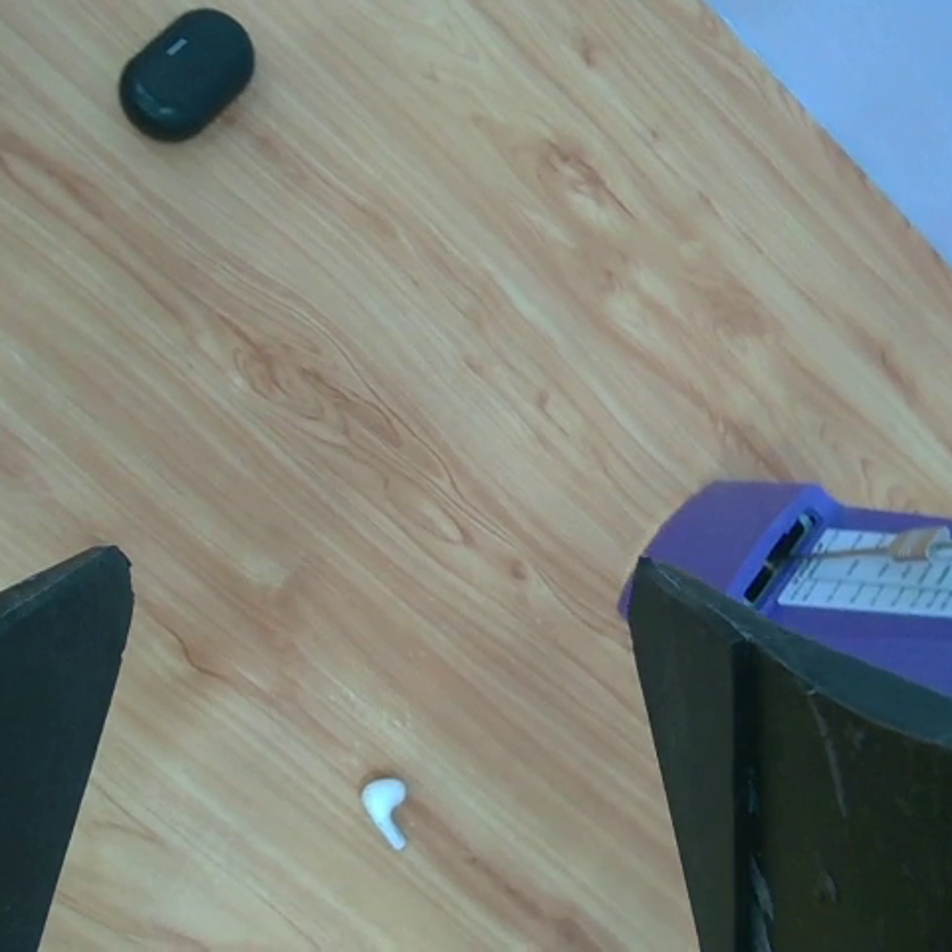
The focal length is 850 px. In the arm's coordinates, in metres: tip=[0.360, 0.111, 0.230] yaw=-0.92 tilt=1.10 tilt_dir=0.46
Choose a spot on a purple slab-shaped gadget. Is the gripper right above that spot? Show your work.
Purple slab-shaped gadget: at (949, 597)
Going straight down, the gripper lands at: (218, 607)
Offset right in the picture: about 0.233 m
Offset up in the picture: about 0.000 m
Picture right, in the arm's axes = (cos(yaw), sin(yaw)) = (cos(-0.92), sin(-0.92)) = (0.606, -0.796)
Picture up, in the arm's axes = (-sin(yaw), cos(yaw)) = (0.796, 0.606)
Move = offset right * picture right + offset up * picture up = 0.233 * (0.606, -0.796) + 0.000 * (0.796, 0.606) = (0.141, -0.185) m
Target = tip + move = (0.360, 0.111) + (0.141, -0.185) = (0.501, -0.074) m
Distance to move = sqrt(0.141^2 + (-0.185)^2) = 0.233 m
Lined up (within 0.02 m)? 0.233 >= 0.02, so no
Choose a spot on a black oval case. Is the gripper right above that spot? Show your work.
Black oval case: at (185, 74)
Going straight down, the gripper lands at: (218, 607)
Offset right in the picture: about -0.026 m
Offset up in the picture: about 0.218 m
Picture right, in the arm's axes = (cos(yaw), sin(yaw)) = (cos(-0.92), sin(-0.92)) = (0.606, -0.796)
Picture up, in the arm's axes = (-sin(yaw), cos(yaw)) = (0.796, 0.606)
Move = offset right * picture right + offset up * picture up = -0.026 * (0.606, -0.796) + 0.218 * (0.796, 0.606) = (0.158, 0.153) m
Target = tip + move = (0.360, 0.111) + (0.158, 0.153) = (0.518, 0.264) m
Distance to move = sqrt(0.158^2 + 0.153^2) = 0.220 m
Lined up (within 0.02 m)? 0.220 >= 0.02, so no
